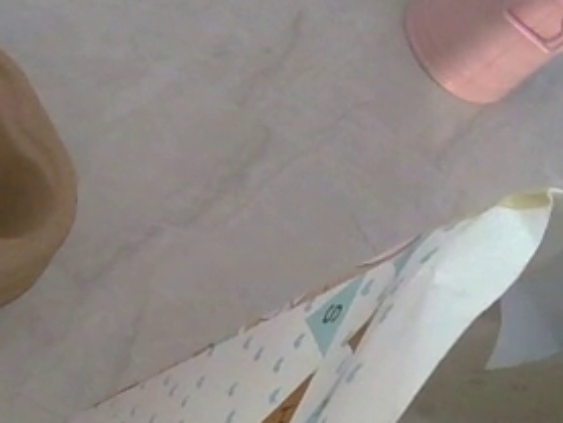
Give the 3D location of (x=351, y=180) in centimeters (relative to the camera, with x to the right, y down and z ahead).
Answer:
(4.0, -1.7, 48.1)

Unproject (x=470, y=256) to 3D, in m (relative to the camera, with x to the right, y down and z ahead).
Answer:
(0.023, 0.006, 0.102)

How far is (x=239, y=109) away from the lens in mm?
462

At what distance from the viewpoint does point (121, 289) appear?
37.6cm

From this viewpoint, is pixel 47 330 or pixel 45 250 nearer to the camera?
pixel 45 250

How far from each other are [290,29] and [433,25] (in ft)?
0.327

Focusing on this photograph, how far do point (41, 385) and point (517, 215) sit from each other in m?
0.275

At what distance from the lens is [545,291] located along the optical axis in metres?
0.160

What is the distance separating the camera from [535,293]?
0.161 meters

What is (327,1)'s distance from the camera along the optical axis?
0.538 metres

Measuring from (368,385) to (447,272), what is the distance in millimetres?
18

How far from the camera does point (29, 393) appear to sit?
1.091 feet

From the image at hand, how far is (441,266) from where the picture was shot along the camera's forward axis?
0.328ft

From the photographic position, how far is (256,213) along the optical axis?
1.429 feet

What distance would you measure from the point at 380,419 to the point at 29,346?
285mm

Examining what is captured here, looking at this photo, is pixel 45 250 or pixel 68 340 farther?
pixel 68 340

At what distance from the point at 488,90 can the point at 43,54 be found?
29.7 centimetres

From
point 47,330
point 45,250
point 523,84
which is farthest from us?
point 523,84

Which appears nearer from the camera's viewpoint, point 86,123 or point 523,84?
point 86,123

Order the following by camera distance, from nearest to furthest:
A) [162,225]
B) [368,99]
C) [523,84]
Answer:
[162,225] < [368,99] < [523,84]

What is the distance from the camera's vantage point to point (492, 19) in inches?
20.24

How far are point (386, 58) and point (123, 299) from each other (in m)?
0.261

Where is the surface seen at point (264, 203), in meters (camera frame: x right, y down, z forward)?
(-0.010, -0.004, 0.441)
